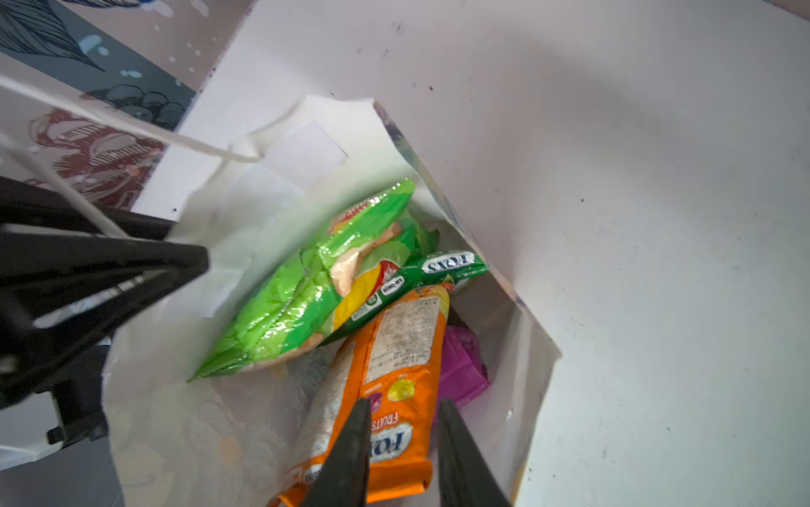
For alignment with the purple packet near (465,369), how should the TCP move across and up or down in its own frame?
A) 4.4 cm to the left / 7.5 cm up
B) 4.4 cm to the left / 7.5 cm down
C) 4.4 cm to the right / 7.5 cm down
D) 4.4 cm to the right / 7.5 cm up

C) 4.4 cm to the right / 7.5 cm down

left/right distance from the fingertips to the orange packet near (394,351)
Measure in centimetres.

0.6 cm to the left

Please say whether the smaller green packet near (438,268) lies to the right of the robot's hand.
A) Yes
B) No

A) Yes

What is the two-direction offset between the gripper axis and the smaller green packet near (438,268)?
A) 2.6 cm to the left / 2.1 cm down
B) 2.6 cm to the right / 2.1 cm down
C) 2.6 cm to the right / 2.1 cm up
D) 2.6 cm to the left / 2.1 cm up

B) 2.6 cm to the right / 2.1 cm down

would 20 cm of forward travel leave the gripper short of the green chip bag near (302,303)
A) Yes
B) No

B) No

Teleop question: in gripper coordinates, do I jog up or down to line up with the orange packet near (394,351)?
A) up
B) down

B) down

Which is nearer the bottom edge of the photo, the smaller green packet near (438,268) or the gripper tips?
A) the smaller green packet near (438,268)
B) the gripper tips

B) the gripper tips

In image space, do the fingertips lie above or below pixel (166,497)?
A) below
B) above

B) above

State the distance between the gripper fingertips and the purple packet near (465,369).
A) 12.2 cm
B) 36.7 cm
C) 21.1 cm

A) 12.2 cm

